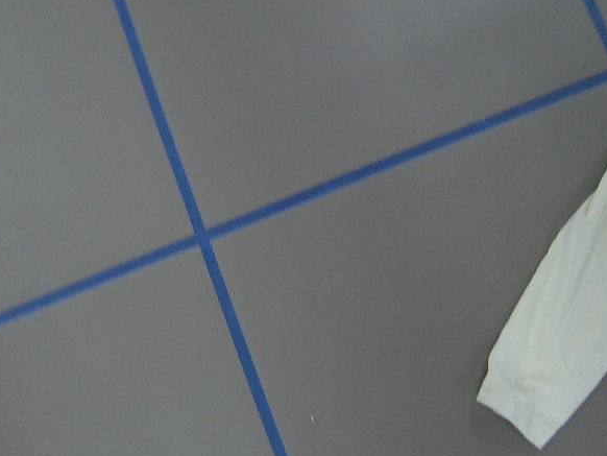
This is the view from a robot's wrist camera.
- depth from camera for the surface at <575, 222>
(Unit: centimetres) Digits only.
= 41.1
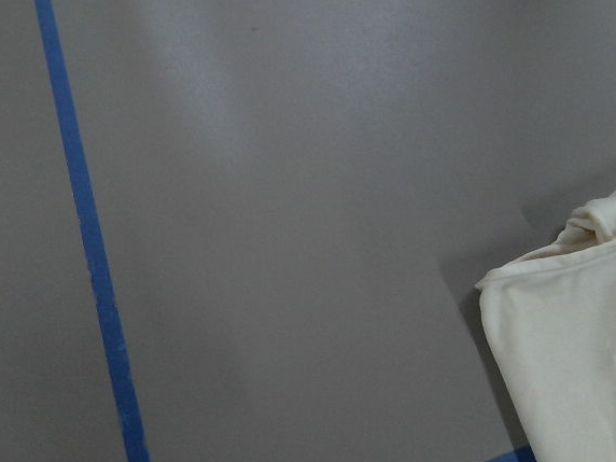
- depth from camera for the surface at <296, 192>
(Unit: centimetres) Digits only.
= 28.9
